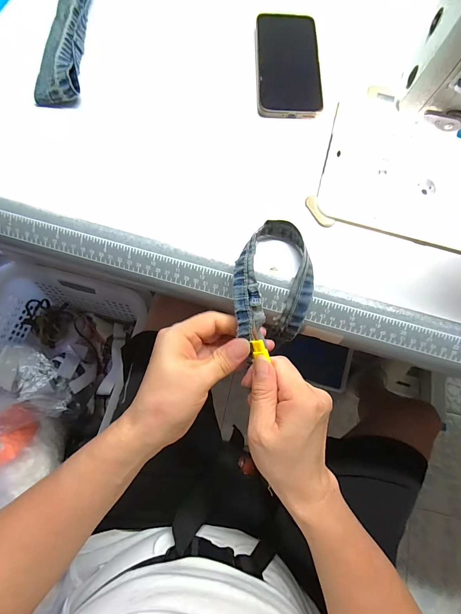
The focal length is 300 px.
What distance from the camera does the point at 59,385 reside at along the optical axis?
80.7cm

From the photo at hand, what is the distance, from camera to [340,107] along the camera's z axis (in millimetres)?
369

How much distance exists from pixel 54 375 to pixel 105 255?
25.73 inches

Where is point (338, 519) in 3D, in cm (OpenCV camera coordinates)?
(9.2, 18.2, 25.6)

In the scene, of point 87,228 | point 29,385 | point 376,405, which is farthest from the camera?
point 29,385

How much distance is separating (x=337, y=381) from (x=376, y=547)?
69.4 cm

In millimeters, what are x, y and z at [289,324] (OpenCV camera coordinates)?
(59, 18, 302)

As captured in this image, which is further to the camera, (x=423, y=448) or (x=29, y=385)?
(x=29, y=385)

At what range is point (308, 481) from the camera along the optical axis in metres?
0.25

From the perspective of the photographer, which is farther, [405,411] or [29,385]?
[29,385]

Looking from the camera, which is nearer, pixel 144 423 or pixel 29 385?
pixel 144 423

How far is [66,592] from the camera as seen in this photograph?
0.34m

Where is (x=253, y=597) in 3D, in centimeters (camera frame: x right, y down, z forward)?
(2.1, 26.1, 27.0)

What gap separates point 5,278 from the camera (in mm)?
826

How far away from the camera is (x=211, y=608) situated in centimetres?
24.9

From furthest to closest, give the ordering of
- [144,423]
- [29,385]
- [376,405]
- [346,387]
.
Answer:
1. [346,387]
2. [29,385]
3. [376,405]
4. [144,423]

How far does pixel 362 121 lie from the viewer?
35.9 centimetres

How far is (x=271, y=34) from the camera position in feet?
1.26

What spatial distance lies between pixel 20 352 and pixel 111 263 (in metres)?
0.69

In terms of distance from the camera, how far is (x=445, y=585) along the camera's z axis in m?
0.86

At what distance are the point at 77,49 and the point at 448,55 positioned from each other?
389 mm

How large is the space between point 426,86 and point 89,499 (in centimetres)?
42.1

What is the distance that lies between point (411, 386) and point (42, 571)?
107.5cm
